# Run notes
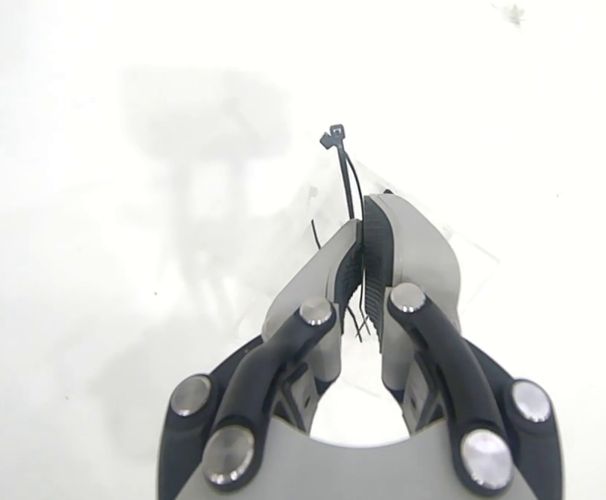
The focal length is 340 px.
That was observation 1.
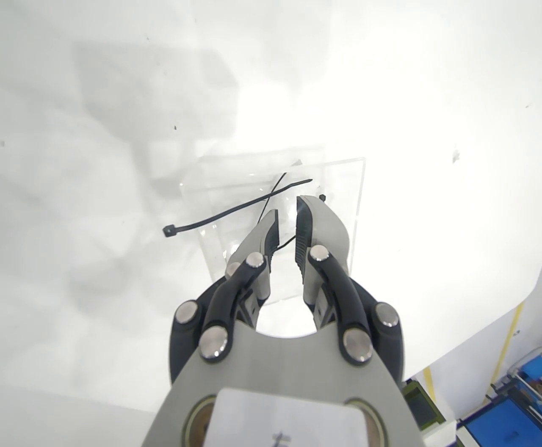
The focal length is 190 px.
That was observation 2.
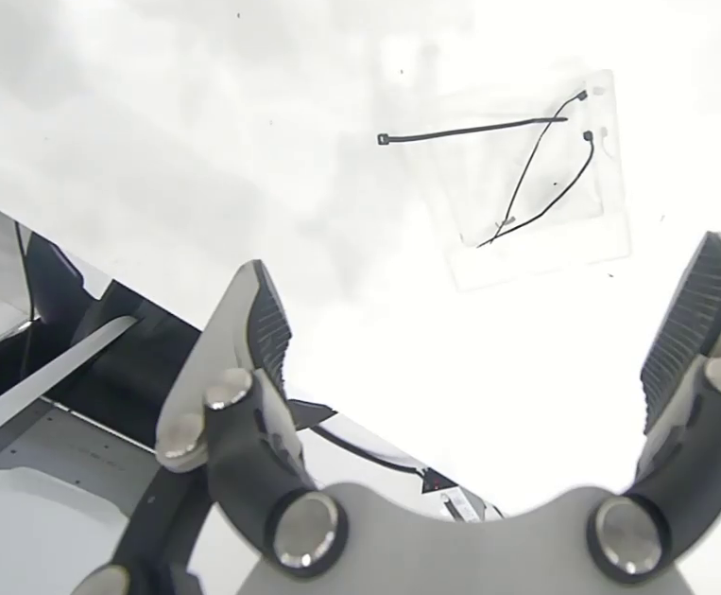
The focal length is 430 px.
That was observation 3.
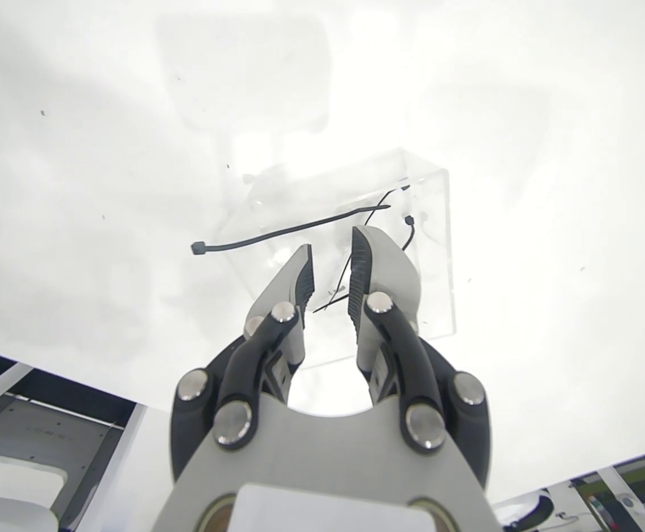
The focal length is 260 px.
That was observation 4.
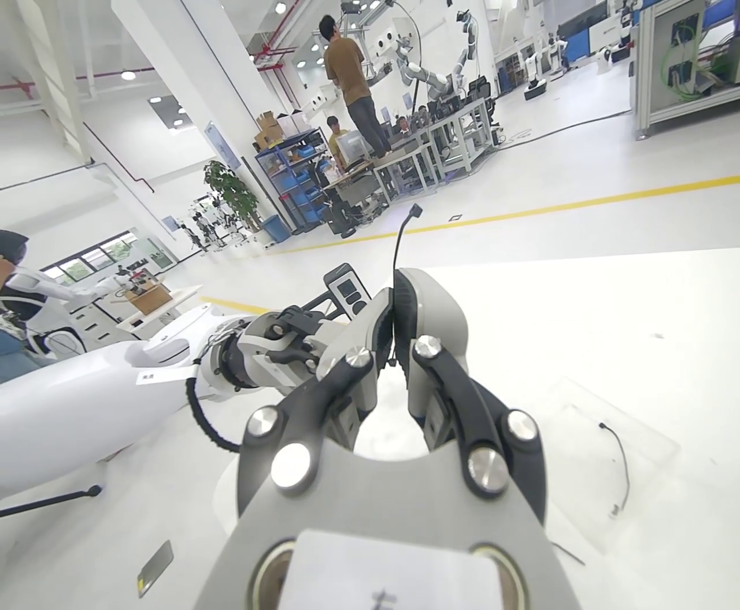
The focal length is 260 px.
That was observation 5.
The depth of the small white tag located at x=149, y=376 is 21.1 cm.
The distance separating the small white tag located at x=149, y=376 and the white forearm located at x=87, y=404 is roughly 5.9 cm.
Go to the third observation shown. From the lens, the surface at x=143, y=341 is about 77.9 cm away.
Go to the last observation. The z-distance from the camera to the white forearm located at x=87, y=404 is 21.4 cm.
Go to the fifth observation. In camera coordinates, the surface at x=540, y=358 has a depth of 34.5 cm.
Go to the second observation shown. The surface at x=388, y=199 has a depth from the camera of 17.6 cm.
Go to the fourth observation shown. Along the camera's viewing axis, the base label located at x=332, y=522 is 5.1 cm out.
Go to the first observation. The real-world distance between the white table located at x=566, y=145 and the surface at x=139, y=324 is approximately 26.0 cm.
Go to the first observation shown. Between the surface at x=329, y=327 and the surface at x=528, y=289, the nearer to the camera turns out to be the surface at x=329, y=327.
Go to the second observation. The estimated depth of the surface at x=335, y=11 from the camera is 10.5 cm.
